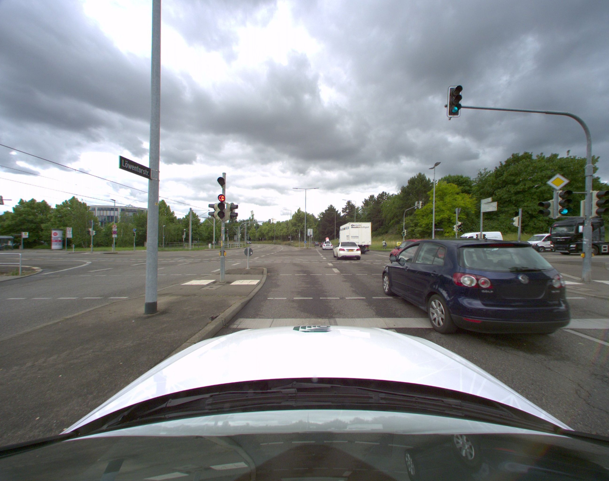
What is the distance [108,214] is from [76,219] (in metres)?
28.5

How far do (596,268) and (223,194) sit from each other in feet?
57.9

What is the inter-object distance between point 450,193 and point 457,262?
52.1 meters

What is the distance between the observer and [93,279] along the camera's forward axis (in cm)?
943

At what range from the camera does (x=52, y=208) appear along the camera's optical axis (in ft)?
187

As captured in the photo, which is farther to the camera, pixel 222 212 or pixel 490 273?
pixel 222 212

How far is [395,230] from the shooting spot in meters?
62.9

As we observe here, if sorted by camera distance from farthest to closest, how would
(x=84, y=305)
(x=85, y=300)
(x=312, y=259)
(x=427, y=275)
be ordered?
1. (x=312, y=259)
2. (x=85, y=300)
3. (x=84, y=305)
4. (x=427, y=275)

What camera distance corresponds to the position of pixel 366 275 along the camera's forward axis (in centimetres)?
971

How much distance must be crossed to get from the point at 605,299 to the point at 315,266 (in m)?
10.2

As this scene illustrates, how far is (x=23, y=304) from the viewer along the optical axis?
18.6 feet

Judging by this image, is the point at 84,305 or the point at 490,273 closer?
the point at 490,273

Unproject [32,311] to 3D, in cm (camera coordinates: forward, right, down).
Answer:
(496, -602, 156)

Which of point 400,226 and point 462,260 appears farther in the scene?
point 400,226

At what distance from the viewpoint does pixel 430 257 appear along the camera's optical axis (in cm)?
434

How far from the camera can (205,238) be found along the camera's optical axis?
77.2 m

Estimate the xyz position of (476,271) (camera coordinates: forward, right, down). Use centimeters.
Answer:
(310, 228, 43)

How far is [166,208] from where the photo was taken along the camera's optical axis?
2478 inches

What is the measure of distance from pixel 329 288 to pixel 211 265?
9561 millimetres

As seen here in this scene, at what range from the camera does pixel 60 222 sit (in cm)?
5341

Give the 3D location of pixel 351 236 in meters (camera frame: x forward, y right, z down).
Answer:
(25.95, 4.86, -0.31)

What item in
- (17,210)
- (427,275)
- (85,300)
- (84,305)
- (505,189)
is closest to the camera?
(427,275)

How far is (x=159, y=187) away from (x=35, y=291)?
22.4 ft
